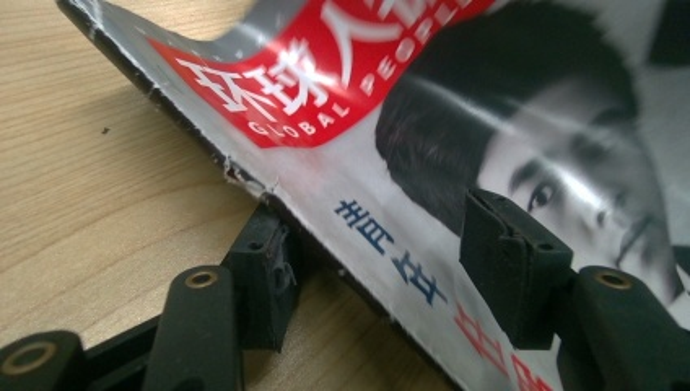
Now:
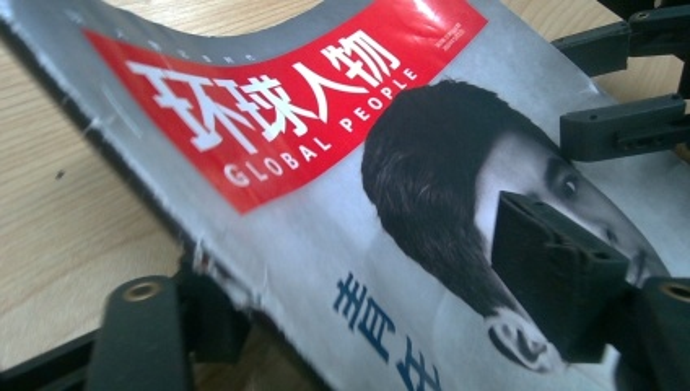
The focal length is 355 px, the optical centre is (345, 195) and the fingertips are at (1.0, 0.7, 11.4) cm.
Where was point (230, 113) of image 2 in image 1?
[255, 96]
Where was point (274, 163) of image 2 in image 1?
[291, 130]
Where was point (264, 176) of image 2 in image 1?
[282, 134]
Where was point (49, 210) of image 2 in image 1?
[95, 160]
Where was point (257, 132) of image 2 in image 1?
[279, 109]
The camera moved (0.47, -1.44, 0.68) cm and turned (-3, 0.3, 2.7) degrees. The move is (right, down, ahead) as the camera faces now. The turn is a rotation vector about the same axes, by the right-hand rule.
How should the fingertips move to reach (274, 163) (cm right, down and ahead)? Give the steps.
Match in image 1: (291, 130)
Lens distortion: small
Corrected for the turn = (291, 130) rotated by (3, -0.3, -2.7) degrees = (285, 113)
Parallax in y = 113 - 163 = -50 px
Pixels from centre = 113 - 195 = -82 px
Depth = (focal length * move down - pixels from centre * move ahead) / parallax = (355 * (-1.44) - (-82) * 0.68) / (-50) = (-511.2 - (-55.76)) / (-50) = -455.44 / (-50) = 9.1 cm
Right of the camera = (x - centre x) * depth / focal length = (274 - 345) * 9.1 / 355 = -1.8 cm
Down from the camera = (y - centre y) * depth / focal length = (163 - 195) * 9.1 / 355 = -0.8 cm
Offset = (right, down, depth) - fingertips = (-1.8, -0.8, 9.1) - (1.0, 0.7, 11.4) = (-2.8, -1.5, -2.3) cm
Would closing now pinch that exact spot? no
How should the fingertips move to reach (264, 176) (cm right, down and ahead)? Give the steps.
Match in image 1: (282, 134)
Lens distortion: small
Corrected for the turn = (282, 134) rotated by (3, -0.3, -2.7) degrees = (276, 118)
Parallax in y = 118 - 176 = -58 px
Pixels from centre = 118 - 195 = -77 px
Depth = (focal length * move down - pixels from centre * move ahead) / parallax = (355 * (-1.44) - (-77) * 0.68) / (-58) = (-511.2 - (-52.36)) / (-58) = -458.84 / (-58) = 7.9 cm
Right of the camera = (x - centre x) * depth / focal length = (264 - 345) * 7.9 / 355 = -1.8 cm
Down from the camera = (y - centre y) * depth / focal length = (176 - 195) * 7.9 / 355 = -0.4 cm
Offset = (right, down, depth) - fingertips = (-1.8, -0.4, 7.9) - (1.0, 0.7, 11.4) = (-2.8, -1.1, -3.5) cm
Would closing now pinch that exact spot? no
